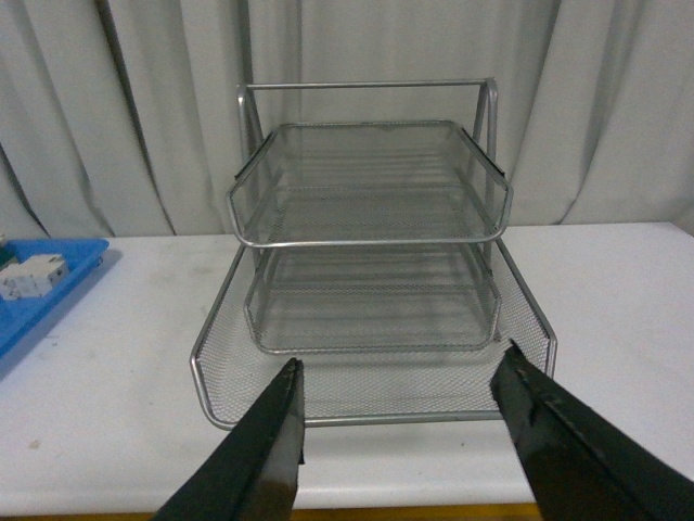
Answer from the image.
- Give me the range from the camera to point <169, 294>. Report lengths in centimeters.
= 60.0
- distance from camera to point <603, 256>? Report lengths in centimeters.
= 65.2
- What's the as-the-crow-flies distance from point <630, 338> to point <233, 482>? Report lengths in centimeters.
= 55.8
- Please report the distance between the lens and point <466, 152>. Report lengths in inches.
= 22.5
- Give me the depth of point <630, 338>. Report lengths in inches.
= 19.6
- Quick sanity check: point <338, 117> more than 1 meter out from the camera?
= No
